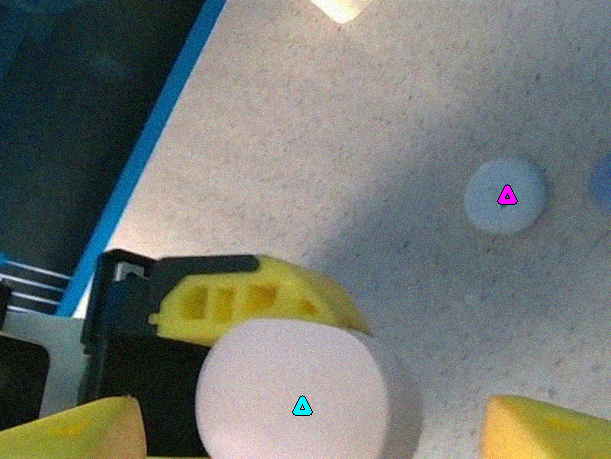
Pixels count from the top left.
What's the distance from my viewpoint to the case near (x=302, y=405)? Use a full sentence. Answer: Seen from the camera, the case near (x=302, y=405) lies at a depth of 13.1 cm.
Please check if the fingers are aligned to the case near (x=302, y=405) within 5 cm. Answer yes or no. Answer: Yes
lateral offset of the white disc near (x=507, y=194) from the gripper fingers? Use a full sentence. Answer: In the left-right direction, the white disc near (x=507, y=194) is displaced from the claw by 12.0 cm right.
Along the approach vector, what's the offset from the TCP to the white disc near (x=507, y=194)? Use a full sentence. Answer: Depth-wise, along the approach, the white disc near (x=507, y=194) lies in front of the fingers by 24.5 cm.
